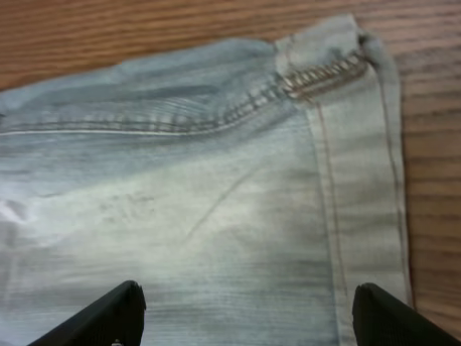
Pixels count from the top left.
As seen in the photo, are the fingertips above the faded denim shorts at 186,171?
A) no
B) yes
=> A
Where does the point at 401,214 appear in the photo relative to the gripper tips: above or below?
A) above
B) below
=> A
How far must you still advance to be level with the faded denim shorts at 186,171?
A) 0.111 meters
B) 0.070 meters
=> A
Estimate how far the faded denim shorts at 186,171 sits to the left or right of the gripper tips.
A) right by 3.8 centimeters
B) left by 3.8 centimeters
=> B
